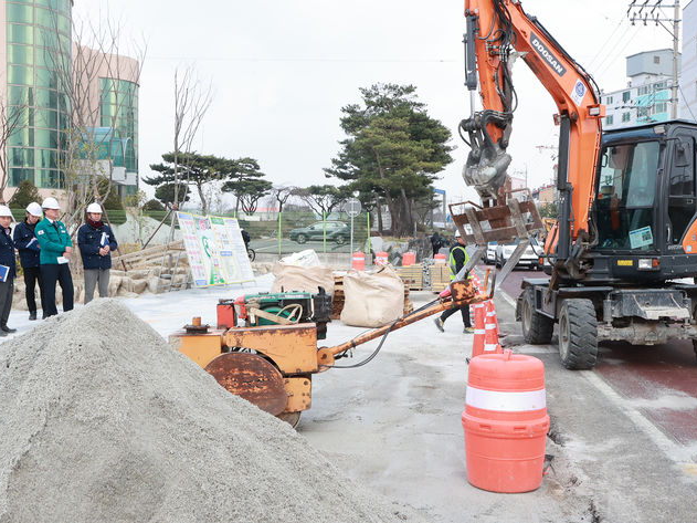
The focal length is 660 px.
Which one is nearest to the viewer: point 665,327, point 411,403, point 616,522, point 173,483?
point 173,483

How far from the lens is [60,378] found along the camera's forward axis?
10.7 ft

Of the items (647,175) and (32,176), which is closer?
(647,175)

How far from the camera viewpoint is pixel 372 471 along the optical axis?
472 cm

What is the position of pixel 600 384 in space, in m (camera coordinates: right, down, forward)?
(2.90, 1.41, 7.56)

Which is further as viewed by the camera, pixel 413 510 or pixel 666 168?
pixel 666 168

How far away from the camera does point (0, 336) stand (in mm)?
9565

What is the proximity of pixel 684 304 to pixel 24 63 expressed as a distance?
4016 cm

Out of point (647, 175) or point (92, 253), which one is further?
point (92, 253)

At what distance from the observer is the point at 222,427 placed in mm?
3666

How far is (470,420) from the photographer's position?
4.47m

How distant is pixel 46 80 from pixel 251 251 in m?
20.1

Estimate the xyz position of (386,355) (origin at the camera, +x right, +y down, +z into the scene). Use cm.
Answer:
(55, 138, 960)

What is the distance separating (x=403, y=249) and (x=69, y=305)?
2798 cm

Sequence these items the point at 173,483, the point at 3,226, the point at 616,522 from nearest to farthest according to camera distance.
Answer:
the point at 173,483 → the point at 616,522 → the point at 3,226

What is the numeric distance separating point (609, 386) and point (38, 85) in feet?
131

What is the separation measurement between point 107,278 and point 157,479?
8.99 m

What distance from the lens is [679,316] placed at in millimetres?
8065

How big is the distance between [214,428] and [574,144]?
6911 mm

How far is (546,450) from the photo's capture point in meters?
5.25

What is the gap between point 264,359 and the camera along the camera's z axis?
5.37 meters

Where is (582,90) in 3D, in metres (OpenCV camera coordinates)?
(3.13, -2.29, 8.76)

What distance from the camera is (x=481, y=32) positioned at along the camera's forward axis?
828 centimetres
